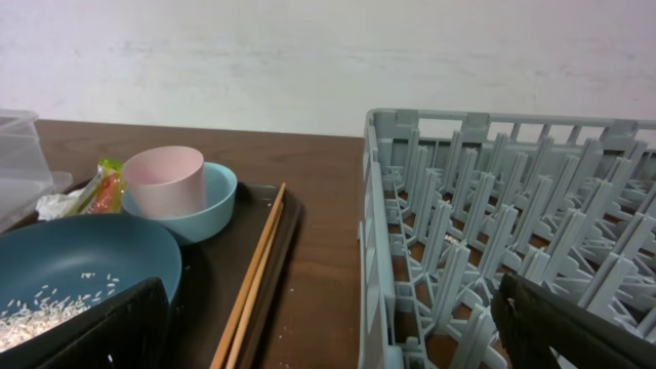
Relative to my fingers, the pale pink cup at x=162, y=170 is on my left.
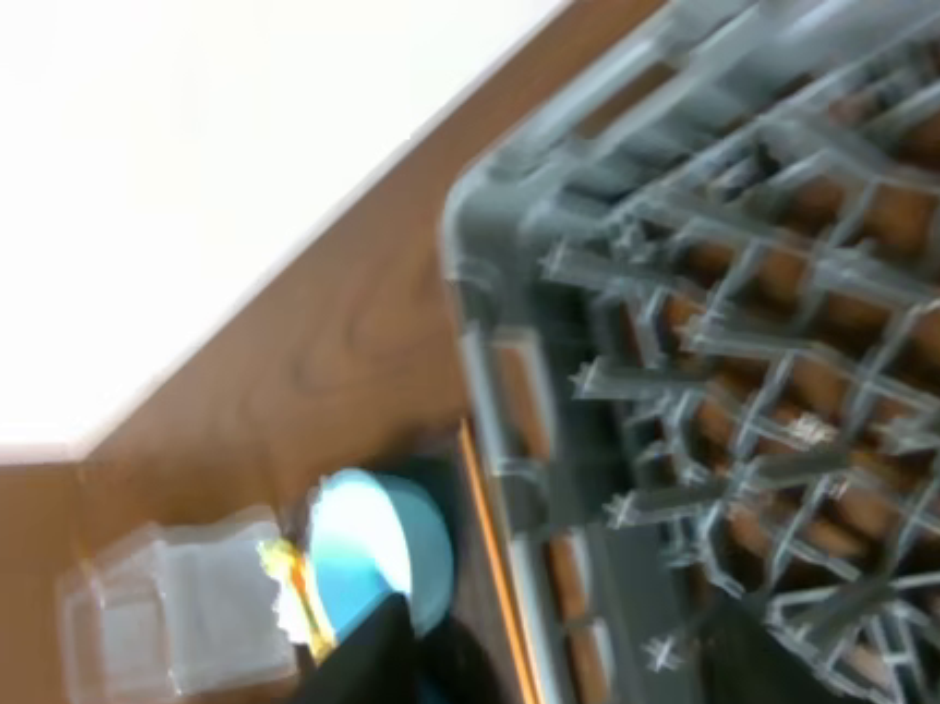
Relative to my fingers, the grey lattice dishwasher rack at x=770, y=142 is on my right.
